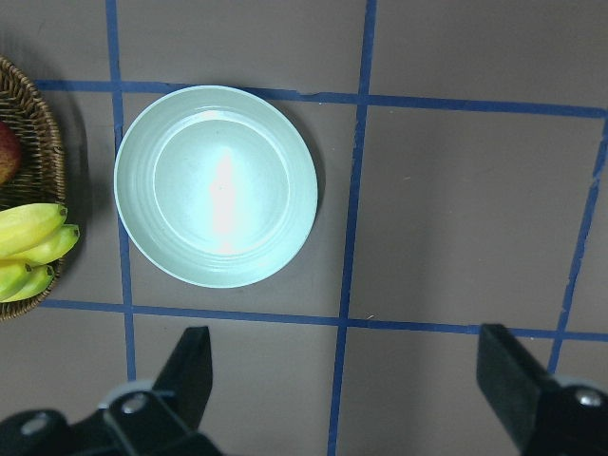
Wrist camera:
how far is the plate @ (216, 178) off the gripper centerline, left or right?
Just about 11.5 centimetres to the left.

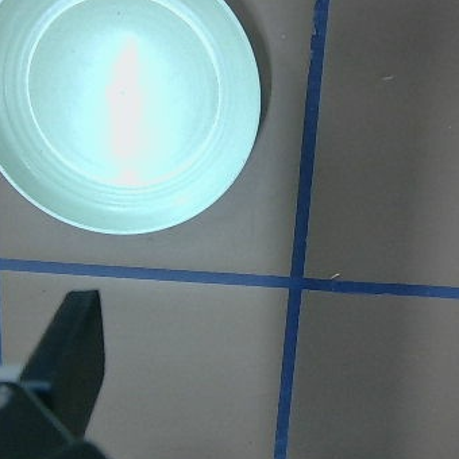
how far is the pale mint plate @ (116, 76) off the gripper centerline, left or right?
Just about 11.0 centimetres to the left.

